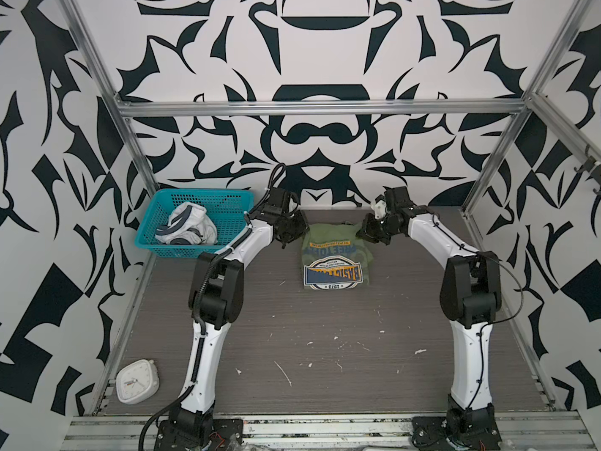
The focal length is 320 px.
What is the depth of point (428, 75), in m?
0.90
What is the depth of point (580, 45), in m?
0.80
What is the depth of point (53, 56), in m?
0.76
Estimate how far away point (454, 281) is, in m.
0.59
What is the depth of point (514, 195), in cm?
101.7
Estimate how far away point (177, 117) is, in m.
1.00
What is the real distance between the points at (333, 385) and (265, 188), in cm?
72.0
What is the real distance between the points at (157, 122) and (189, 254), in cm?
42.8
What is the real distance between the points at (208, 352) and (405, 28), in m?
0.90
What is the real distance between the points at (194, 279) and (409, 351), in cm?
61.5
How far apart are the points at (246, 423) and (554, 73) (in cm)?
121.2
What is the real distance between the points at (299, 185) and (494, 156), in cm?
67.5
